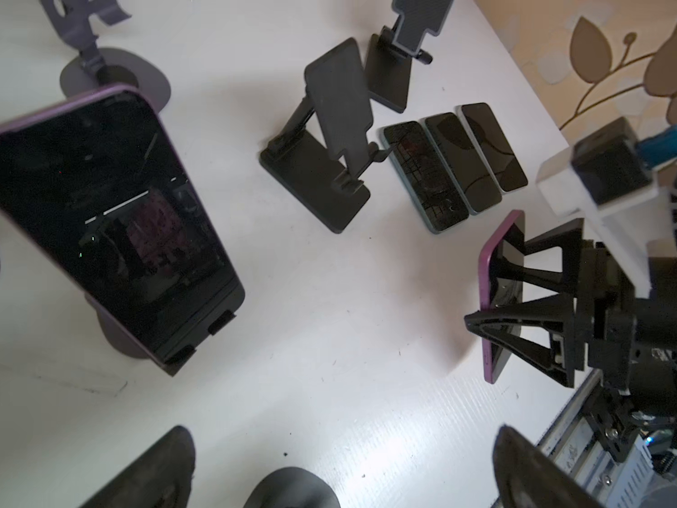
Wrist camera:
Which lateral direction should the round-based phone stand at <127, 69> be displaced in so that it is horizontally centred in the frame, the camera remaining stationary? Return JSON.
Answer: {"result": "right"}
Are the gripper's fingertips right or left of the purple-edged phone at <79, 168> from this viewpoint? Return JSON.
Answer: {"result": "right"}
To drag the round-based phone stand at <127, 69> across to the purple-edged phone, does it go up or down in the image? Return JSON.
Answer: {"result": "down"}
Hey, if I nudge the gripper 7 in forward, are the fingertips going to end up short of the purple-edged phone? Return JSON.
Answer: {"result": false}
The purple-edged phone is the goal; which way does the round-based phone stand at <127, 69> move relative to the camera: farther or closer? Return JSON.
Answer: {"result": "closer"}
